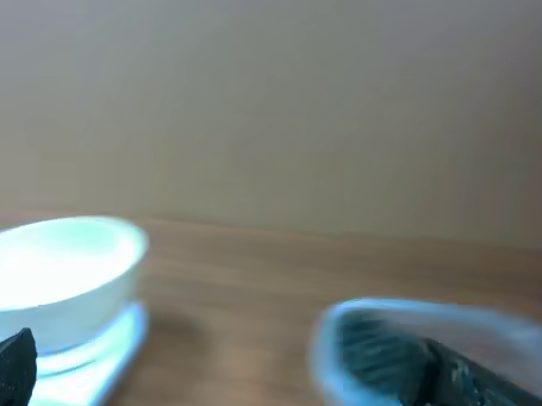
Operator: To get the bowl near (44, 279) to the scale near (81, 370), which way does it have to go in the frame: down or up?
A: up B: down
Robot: B
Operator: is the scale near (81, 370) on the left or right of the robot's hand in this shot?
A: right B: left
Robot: B
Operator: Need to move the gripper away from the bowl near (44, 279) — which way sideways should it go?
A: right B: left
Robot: A
